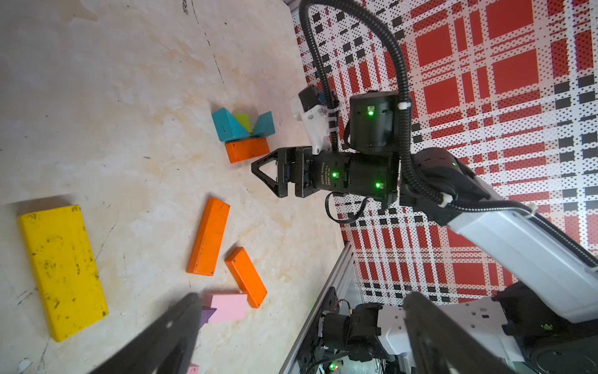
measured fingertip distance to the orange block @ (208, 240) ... 7.9in
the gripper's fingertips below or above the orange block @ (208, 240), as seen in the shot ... Below
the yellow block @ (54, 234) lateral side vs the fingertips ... Left
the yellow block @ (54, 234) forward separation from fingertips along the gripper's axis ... 2.3in
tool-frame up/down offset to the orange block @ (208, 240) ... 3.4in down
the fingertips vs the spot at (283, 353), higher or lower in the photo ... Higher
